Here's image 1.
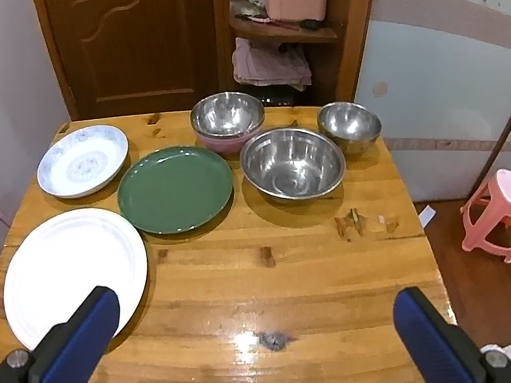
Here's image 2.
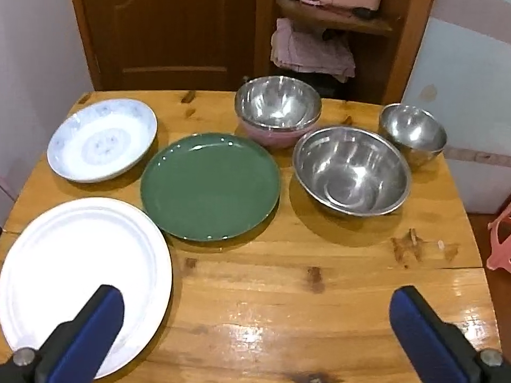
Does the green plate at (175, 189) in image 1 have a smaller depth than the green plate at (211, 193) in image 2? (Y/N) N
